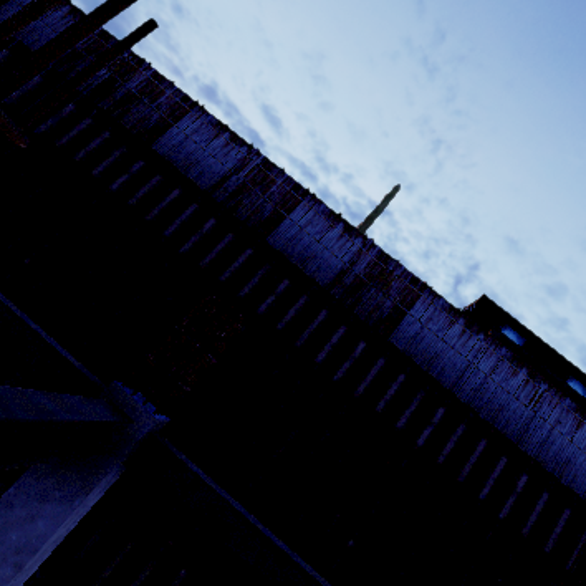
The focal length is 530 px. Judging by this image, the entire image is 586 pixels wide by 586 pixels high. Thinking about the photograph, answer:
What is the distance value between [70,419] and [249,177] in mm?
10738

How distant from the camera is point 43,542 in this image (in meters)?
5.63

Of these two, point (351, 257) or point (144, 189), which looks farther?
point (351, 257)

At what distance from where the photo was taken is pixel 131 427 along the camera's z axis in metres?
5.84

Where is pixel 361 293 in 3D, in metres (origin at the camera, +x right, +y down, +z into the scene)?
(1.79, -0.03, 13.46)

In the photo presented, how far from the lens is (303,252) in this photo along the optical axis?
13.7 meters

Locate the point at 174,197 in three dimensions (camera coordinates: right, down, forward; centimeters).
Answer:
(-240, -205, 1141)

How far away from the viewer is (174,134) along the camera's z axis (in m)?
14.5

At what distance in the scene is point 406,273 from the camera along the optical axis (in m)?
13.6

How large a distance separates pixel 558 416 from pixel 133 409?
426 inches

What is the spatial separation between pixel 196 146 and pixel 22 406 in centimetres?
1167

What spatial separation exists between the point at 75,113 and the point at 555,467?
13.6 metres

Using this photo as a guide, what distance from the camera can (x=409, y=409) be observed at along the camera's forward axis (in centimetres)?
1040

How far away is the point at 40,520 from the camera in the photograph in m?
5.67

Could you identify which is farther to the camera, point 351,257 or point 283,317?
point 351,257

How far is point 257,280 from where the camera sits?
10989mm

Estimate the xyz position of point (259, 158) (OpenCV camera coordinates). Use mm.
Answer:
(-877, -3700, 14314)

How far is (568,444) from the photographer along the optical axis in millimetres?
12587

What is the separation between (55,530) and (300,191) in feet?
33.0

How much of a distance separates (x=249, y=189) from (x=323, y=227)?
2212 millimetres
